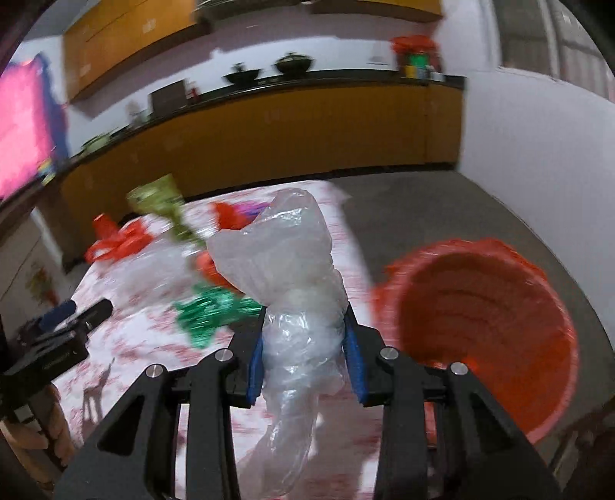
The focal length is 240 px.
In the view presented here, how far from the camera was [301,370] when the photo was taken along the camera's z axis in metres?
0.086

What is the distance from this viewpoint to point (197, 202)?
503 mm

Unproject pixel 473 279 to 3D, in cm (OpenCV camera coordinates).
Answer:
(24.8, 4.4, 28.8)

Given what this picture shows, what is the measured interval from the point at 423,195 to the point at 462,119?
0.857 metres

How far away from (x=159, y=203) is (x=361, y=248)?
938 mm

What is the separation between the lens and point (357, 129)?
150.3 cm

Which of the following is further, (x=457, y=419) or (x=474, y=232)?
(x=474, y=232)

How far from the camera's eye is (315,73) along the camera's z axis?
63.96 inches

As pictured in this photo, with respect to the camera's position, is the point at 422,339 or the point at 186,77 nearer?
the point at 422,339

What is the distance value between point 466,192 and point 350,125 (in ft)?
3.220

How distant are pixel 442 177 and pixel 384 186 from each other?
577 mm

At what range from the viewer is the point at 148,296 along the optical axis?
11.08 inches

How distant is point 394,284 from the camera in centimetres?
24.8

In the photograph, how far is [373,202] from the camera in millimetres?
1421

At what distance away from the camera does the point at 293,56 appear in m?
1.254

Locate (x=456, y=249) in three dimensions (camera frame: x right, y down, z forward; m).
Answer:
(0.204, -0.002, 0.279)

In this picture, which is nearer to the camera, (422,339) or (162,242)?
(162,242)
